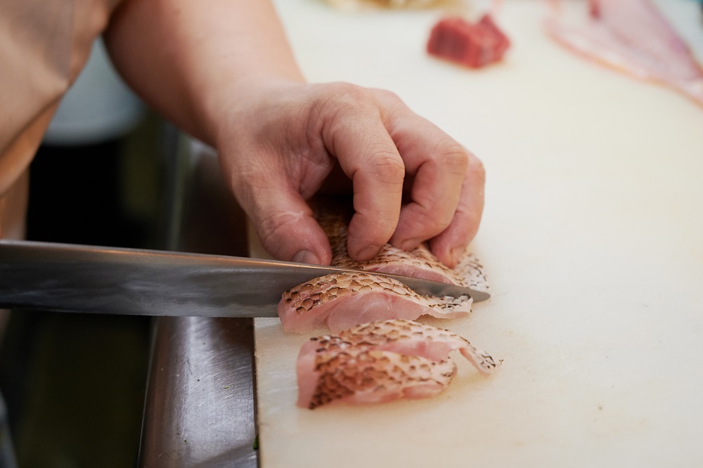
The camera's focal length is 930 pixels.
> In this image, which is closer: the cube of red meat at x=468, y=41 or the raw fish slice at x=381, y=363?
raw fish slice
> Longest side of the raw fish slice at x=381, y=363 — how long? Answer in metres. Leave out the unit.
0.067
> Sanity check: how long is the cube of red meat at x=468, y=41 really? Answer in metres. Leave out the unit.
0.048
